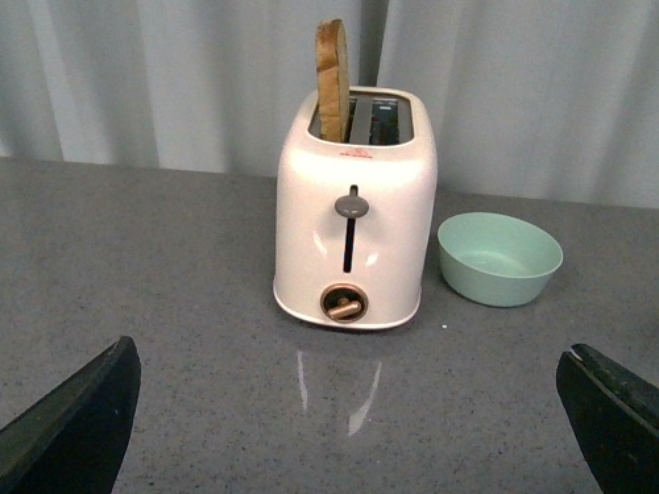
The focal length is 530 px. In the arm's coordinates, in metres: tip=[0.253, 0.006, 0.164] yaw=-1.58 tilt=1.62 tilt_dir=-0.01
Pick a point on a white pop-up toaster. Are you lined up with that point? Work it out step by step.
White pop-up toaster: at (355, 198)
Going straight down, the gripper lands: below the picture
Gap right in the picture: about 0.034 m
Gap up in the picture: about 0.261 m
Picture right, in the arm's axes = (cos(yaw), sin(yaw)) = (cos(-1.58), sin(-1.58)) = (-0.009, -1.000)
Picture up, in the arm's axes = (-sin(yaw), cos(yaw)) = (1.000, -0.009)
Move = gap right * picture right + gap up * picture up = 0.034 * (-0.009, -1.000) + 0.261 * (1.000, -0.009) = (0.261, -0.036) m
Target = tip + move = (0.253, 0.006) + (0.261, -0.036) = (0.514, -0.030) m
Length of the move = sqrt(0.261^2 + (-0.036)^2) = 0.263 m
Lined up (within 0.02 m)? 0.263 >= 0.02, so no
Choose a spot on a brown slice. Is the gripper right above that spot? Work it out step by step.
Brown slice: at (331, 49)
Going straight down, the gripper lands: below the picture
Gap right in the picture: about 0.018 m
Gap up in the picture: about 0.357 m
Picture right, in the arm's axes = (cos(yaw), sin(yaw)) = (cos(-1.58), sin(-1.58)) = (-0.009, -1.000)
Picture up, in the arm's axes = (-sin(yaw), cos(yaw)) = (1.000, -0.009)
Move = gap right * picture right + gap up * picture up = 0.018 * (-0.009, -1.000) + 0.357 * (1.000, -0.009) = (0.357, -0.021) m
Target = tip + move = (0.253, 0.006) + (0.357, -0.021) = (0.610, -0.015) m
Length of the move = sqrt(0.357^2 + (-0.021)^2) = 0.358 m
Lined up (within 0.02 m)? 0.358 >= 0.02, so no
